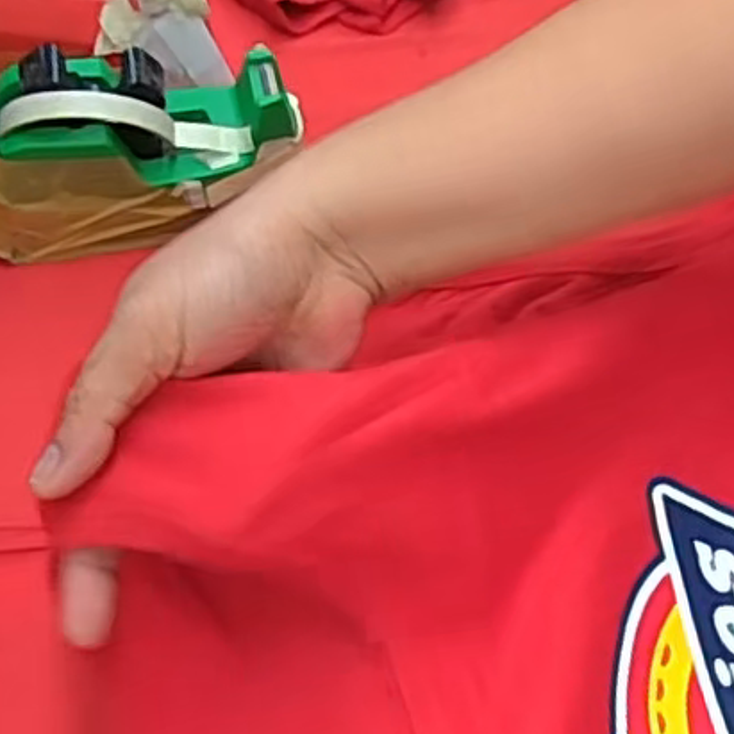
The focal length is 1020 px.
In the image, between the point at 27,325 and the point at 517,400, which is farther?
the point at 27,325

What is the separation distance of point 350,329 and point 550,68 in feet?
0.383

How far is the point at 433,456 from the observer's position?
1.200ft

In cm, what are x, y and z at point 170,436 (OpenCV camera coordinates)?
(-6.6, 2.3, 34.4)

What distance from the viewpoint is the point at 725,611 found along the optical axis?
431mm

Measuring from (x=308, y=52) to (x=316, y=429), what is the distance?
1.058 feet

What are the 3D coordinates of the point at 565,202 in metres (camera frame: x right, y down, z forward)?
(0.072, -0.060, 0.366)

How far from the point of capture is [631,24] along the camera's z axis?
1.143 feet

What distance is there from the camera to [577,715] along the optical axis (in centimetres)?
39.3

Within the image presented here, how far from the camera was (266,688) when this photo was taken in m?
0.402

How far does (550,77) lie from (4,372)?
0.300 metres

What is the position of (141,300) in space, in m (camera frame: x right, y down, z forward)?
(-0.074, -0.022, 0.337)

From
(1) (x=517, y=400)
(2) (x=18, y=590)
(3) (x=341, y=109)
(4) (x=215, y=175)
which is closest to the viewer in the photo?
(1) (x=517, y=400)

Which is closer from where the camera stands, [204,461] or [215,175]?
[204,461]

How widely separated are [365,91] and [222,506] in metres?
0.325

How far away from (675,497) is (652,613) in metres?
0.055

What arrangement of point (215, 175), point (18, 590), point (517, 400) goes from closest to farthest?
point (517, 400), point (18, 590), point (215, 175)

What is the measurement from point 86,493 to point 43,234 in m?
0.215

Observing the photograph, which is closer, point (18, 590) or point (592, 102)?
point (592, 102)

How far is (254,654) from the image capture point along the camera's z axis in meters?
0.407

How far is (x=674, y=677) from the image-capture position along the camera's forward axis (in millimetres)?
412

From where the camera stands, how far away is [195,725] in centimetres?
40.1

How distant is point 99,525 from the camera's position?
1.108 ft
